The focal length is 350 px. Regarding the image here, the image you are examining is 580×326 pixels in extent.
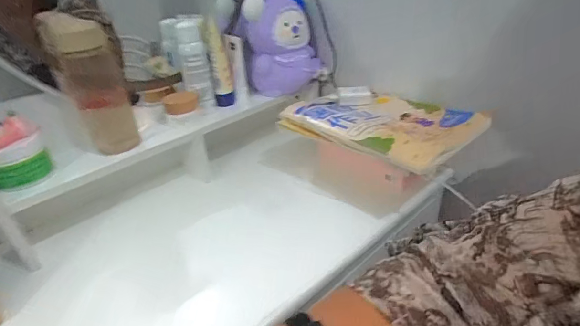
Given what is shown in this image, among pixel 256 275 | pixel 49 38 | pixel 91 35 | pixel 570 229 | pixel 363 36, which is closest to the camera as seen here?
pixel 570 229

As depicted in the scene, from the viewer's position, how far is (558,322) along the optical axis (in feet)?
0.77

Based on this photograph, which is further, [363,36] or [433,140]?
[363,36]

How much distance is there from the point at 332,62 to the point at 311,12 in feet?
0.54

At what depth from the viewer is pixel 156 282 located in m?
0.53

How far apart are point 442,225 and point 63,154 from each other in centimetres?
53.5

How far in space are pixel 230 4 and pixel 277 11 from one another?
0.307 ft

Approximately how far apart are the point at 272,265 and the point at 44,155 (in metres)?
0.36

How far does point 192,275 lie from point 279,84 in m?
0.37

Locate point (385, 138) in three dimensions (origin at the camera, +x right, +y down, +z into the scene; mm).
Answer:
(129, -33, 481)

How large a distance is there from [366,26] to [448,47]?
27.8 centimetres

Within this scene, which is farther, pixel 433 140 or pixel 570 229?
pixel 433 140

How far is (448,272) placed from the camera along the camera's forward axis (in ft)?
0.99

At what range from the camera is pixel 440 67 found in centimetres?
54.7

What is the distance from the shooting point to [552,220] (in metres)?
0.25

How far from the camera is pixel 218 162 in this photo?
62.9 centimetres

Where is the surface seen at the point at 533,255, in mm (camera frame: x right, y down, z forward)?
(168, 64, 250)

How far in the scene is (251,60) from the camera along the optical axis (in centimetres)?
65.0

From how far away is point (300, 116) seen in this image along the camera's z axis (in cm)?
57.6

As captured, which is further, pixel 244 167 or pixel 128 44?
pixel 128 44

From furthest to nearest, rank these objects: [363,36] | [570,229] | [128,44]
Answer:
[128,44] → [363,36] → [570,229]

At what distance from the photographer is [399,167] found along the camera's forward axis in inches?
17.72

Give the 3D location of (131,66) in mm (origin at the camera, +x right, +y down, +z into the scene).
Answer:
(-577, -351, 1249)
